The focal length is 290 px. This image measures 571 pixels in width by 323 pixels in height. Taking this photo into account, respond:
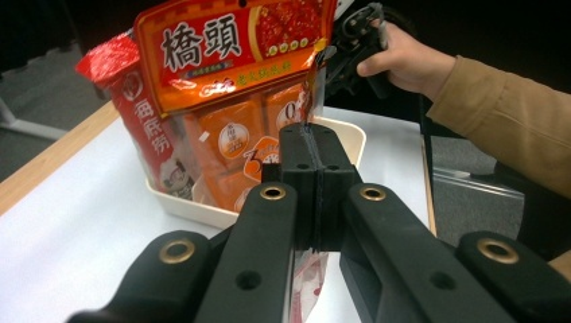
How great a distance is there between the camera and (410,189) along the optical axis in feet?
1.34

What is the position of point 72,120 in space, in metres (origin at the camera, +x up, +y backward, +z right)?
(0.227, -1.587, -1.168)

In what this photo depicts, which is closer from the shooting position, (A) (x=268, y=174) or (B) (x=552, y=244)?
(A) (x=268, y=174)

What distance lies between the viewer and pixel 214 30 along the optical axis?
0.770 feet

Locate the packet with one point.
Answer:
[307,277]

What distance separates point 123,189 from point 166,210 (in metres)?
0.09

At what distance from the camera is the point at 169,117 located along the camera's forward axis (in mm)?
249

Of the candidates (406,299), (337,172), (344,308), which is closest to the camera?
(406,299)

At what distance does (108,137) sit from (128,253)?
228mm

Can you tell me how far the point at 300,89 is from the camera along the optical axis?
0.30 metres

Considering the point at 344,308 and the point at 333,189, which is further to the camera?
the point at 344,308

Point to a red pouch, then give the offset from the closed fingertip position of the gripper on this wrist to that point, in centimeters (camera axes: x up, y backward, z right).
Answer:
(143, 124), offset (3.2, -17.5, -14.2)

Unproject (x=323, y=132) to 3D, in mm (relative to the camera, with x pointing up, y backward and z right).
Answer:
(13, -126, 17)

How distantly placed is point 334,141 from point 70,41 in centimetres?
286.0

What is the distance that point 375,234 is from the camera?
0.206 feet

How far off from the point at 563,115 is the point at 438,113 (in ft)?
0.44

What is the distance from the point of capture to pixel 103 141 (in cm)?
45.6

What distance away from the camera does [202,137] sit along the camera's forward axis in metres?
0.27

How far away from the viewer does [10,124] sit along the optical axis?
1.47m
